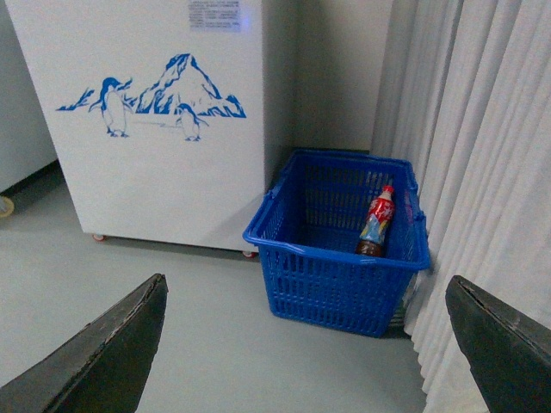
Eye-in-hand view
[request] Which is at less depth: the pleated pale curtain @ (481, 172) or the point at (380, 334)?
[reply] the pleated pale curtain @ (481, 172)
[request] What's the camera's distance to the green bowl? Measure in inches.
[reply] not in view
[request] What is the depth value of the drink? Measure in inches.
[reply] 32.4 inches
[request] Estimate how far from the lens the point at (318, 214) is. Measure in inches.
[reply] 38.8 inches
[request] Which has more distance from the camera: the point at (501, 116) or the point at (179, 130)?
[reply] the point at (179, 130)
